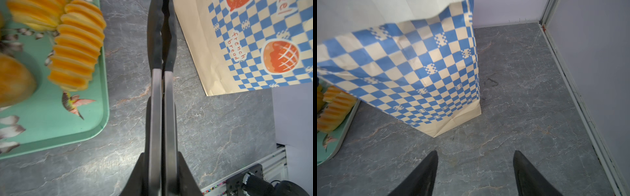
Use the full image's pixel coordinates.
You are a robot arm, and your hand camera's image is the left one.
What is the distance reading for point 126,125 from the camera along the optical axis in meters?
0.244

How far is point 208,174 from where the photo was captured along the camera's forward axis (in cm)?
32.9

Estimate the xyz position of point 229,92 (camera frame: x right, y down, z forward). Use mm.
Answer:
(172, -8, 265)

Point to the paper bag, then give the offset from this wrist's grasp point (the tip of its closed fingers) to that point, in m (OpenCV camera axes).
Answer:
(254, 42), offset (0.160, -0.135, 0.089)

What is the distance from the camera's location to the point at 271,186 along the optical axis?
334 millimetres

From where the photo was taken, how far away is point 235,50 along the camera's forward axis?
211mm

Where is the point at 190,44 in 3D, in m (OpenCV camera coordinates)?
(0.088, -0.134, 0.301)

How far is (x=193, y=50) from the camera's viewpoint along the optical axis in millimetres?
302

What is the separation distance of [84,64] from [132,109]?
0.122 metres

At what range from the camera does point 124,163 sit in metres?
0.238

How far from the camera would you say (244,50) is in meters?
0.198

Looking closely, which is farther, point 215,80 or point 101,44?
point 215,80

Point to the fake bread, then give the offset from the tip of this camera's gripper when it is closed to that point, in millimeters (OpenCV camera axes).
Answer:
(76, 56), offset (-130, -111, 80)

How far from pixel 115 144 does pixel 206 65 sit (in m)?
0.278

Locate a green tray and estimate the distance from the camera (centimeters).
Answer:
[94,119], 21.7 centimeters

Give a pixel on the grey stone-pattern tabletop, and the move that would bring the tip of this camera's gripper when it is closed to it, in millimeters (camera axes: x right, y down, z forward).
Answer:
[129,135], offset (-65, 31, 151)

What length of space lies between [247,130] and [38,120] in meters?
0.595

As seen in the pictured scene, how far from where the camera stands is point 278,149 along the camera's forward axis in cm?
51.0

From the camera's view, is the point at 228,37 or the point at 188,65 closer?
the point at 228,37

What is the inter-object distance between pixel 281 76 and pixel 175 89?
7.71 inches

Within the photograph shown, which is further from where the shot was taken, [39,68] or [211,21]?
[211,21]
